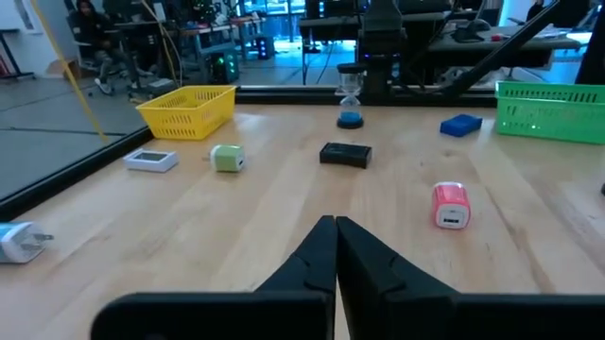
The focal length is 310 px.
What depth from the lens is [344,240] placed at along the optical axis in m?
0.086

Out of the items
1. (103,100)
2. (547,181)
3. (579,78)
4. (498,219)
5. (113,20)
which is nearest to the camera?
(498,219)

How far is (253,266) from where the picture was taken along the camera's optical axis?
0.245m

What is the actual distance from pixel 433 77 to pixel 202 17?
3620 millimetres

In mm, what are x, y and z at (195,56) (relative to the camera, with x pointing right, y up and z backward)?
(-1439, 1541, -3996)

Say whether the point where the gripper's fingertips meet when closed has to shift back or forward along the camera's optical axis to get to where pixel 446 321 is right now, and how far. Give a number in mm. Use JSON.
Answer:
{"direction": "back", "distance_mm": 72}

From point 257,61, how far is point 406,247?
4865 millimetres

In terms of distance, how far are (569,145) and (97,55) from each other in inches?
184.14

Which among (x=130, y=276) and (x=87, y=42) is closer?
(x=130, y=276)

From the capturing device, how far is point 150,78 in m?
4.127

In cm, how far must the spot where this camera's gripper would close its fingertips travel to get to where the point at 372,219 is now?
19.0

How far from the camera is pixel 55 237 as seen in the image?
29.1 centimetres

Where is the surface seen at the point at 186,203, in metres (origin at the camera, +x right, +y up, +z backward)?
(-0.128, -0.032, -0.332)

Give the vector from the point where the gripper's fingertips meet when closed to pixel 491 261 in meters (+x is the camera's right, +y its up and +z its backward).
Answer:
(0.134, -0.049, -0.126)

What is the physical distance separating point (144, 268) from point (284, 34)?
4706 mm

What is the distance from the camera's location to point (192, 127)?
478 millimetres

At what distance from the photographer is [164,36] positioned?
3.511 meters

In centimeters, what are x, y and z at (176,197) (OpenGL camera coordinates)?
(-14.4, -2.7, -34.3)

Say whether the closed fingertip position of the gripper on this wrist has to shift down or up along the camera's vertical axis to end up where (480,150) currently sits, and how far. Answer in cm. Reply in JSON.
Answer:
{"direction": "up", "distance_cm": 5.0}

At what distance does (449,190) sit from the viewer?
27.2cm

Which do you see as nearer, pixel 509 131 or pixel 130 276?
pixel 130 276

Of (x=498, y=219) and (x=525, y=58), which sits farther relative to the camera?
(x=525, y=58)

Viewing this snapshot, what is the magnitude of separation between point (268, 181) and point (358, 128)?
0.678ft

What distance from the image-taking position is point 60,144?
284.7cm

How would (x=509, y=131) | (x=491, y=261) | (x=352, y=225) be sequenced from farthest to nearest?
(x=509, y=131) → (x=491, y=261) → (x=352, y=225)

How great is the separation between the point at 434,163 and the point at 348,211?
14.9cm

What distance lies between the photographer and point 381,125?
51.3 cm
